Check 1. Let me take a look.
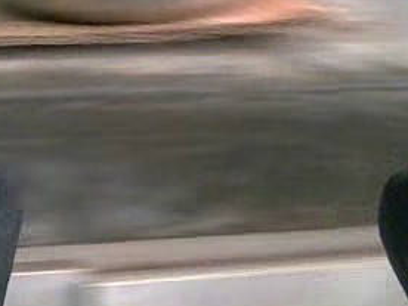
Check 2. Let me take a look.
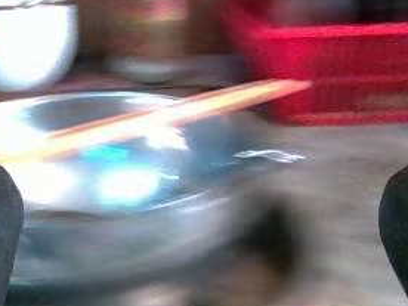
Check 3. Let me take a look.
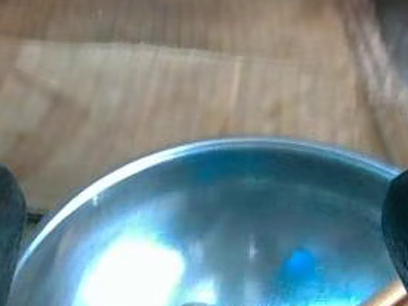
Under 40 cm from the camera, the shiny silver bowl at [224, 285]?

yep

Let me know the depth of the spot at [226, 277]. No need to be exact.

20 cm

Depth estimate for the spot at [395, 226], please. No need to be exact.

10 cm

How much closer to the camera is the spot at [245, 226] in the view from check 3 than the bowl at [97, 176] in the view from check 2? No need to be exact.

6 cm

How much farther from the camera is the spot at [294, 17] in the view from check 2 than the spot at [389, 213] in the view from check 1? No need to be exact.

39 cm

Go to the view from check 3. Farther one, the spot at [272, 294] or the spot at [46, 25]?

the spot at [46, 25]

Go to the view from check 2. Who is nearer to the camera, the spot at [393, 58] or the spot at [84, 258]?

the spot at [84, 258]

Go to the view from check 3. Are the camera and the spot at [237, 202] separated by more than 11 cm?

yep

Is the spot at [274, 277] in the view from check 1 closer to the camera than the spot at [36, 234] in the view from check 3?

nope

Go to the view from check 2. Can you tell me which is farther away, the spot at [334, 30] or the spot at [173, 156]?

the spot at [334, 30]

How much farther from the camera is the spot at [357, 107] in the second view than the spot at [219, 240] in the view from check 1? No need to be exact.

22 cm

